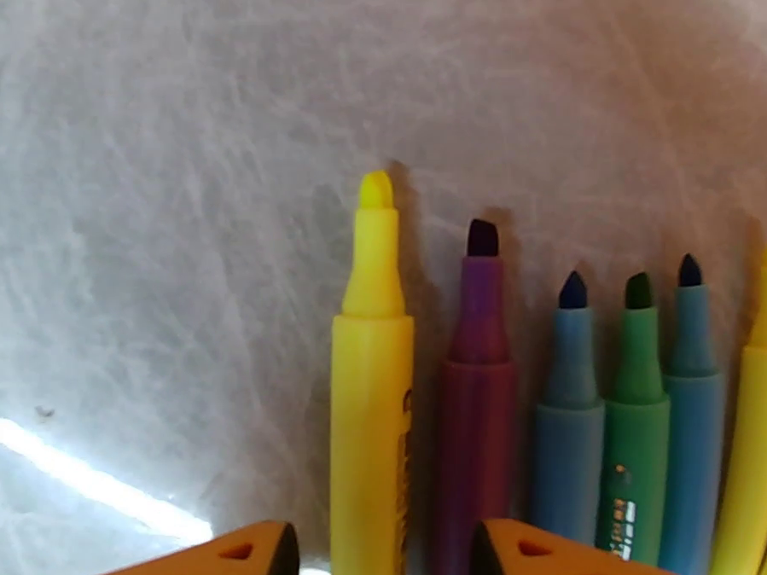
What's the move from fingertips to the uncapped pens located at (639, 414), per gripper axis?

2.0 inches right, 0.3 inches up and 0.7 inches forward

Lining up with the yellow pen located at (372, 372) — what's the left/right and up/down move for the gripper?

0.1 inches left and 0.8 inches up

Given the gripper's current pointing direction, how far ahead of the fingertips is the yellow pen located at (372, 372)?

0.8 inches

